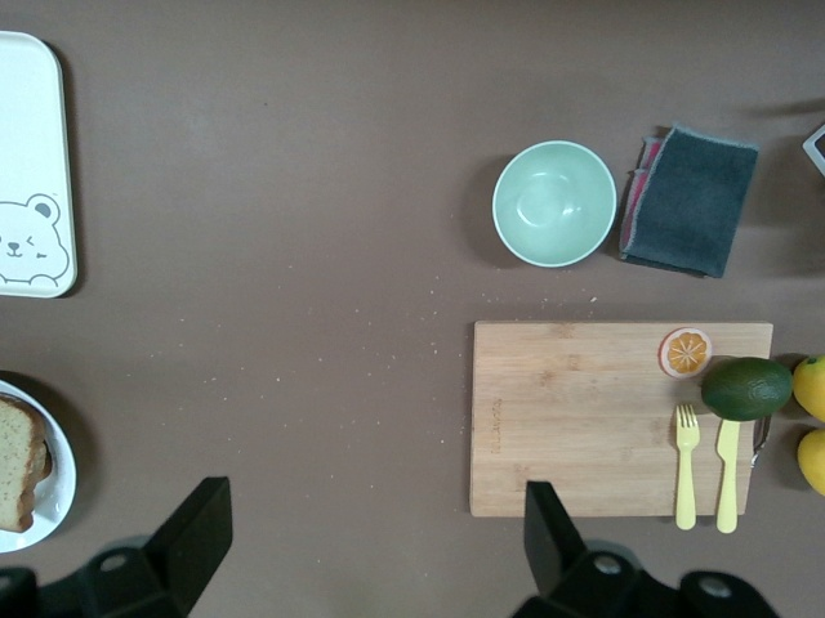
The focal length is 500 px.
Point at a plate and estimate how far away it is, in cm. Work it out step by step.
Position in the image: (39, 258)
Edges: (38, 39), (38, 296)
Apparent size = 296 − 39 = 257 px
Physical size ≈ 26.5 cm
Distance = focal length × physical size ÷ apparent size = 500 × 26.5 ÷ 257 = 51.6 cm
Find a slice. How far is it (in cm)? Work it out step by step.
Position in the image: (23, 456)
Edges: (23, 402), (23, 531)
Apparent size = 531 − 402 = 129 px
Physical size ≈ 14.3 cm
Distance = focal length × physical size ÷ apparent size = 500 × 14.3 ÷ 129 = 55.4 cm
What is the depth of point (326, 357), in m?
0.567
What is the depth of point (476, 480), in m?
0.580
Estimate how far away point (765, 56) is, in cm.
50.1
